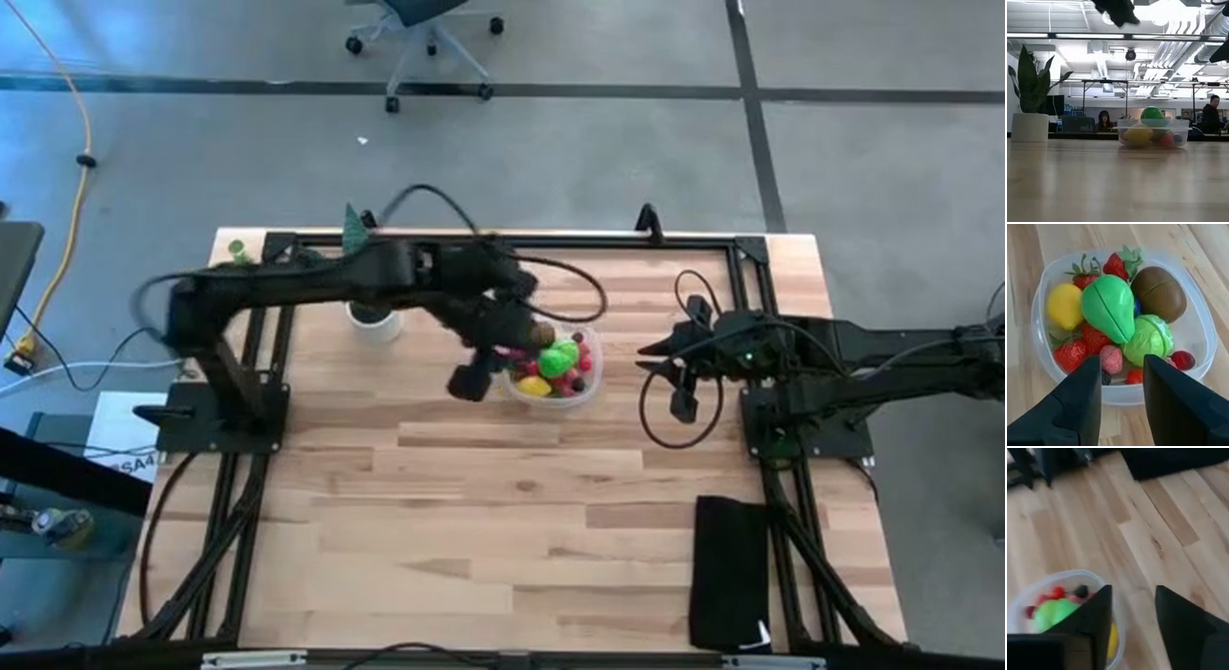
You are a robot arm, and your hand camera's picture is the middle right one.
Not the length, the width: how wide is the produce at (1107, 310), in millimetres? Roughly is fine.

57 millimetres

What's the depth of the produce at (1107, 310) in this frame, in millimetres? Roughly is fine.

279 millimetres

